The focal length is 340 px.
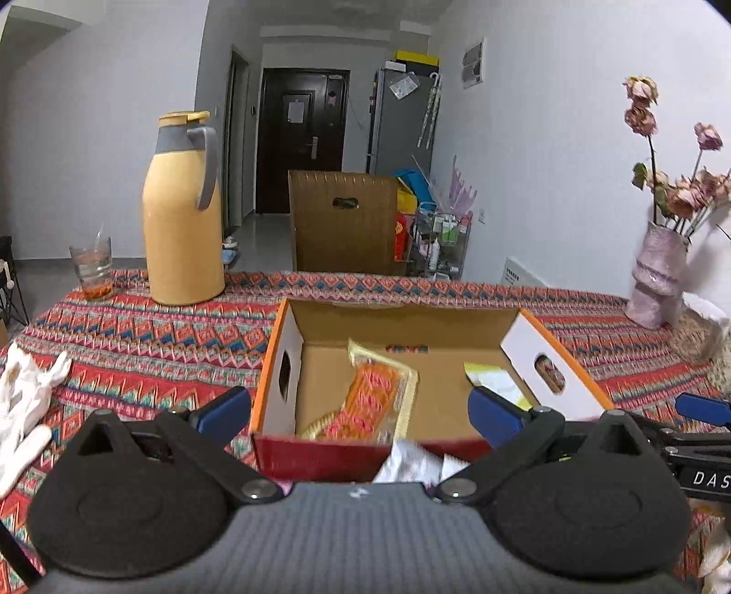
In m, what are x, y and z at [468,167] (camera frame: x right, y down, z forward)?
(0.722, -0.926, 2.082)

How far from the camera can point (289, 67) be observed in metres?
3.773

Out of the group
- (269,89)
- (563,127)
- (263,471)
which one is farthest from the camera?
(269,89)

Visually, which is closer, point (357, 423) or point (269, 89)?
point (357, 423)

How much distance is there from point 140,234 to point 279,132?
2.645m

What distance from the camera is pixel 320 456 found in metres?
0.227

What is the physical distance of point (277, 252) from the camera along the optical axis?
125.44 inches

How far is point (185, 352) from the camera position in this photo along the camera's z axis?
0.402 m

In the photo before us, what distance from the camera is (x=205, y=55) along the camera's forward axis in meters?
1.981

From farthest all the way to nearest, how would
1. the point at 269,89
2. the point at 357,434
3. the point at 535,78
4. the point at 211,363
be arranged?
the point at 269,89 → the point at 535,78 → the point at 211,363 → the point at 357,434

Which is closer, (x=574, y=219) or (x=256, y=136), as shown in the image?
(x=574, y=219)

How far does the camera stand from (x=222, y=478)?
0.061m

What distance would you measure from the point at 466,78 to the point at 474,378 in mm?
2408

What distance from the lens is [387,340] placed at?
0.455 m

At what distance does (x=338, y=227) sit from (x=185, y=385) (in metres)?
0.896

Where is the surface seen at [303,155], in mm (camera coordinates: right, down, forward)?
(-798, -2086, 4410)

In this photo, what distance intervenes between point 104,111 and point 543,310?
10.690 ft

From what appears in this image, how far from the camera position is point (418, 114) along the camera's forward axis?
8.819ft

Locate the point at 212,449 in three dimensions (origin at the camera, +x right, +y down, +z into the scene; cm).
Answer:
(-3.5, 3.5, 7.1)

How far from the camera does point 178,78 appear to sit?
1939 mm

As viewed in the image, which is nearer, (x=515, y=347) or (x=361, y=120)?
(x=515, y=347)

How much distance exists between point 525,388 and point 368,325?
0.730ft

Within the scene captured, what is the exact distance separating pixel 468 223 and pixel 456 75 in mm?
1267
